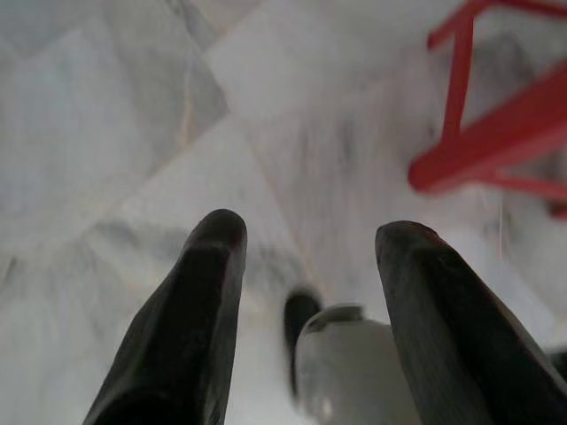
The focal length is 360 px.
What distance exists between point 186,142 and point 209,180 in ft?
0.272

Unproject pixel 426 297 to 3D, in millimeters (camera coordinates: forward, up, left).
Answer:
(69, -16, -27)

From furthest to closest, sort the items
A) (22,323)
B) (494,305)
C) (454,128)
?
(22,323) > (454,128) > (494,305)

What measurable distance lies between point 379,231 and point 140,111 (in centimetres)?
67.2

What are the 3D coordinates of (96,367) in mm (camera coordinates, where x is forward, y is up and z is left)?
(626, -269, 331)

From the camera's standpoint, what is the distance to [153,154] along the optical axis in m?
0.664

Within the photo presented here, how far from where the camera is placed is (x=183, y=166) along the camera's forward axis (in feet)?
2.177

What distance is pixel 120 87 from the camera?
2.220 ft

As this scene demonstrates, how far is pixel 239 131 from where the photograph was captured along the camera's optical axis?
674 mm

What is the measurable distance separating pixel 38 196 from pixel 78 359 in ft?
0.989

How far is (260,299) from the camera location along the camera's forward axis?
64.4 centimetres

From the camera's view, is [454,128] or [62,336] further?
[62,336]

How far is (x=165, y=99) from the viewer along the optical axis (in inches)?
26.58

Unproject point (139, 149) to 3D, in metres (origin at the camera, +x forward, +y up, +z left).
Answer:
(0.664, 0.120, 0.270)

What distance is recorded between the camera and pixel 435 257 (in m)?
0.075

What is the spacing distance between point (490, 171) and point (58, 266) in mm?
729

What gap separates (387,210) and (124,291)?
50.0cm

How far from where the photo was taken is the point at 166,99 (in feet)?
2.215

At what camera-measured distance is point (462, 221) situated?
0.677 meters

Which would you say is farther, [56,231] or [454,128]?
[56,231]

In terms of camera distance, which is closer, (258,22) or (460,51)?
(460,51)

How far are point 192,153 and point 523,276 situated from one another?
2.178 feet

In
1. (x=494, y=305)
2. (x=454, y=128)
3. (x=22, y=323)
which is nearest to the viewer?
(x=494, y=305)
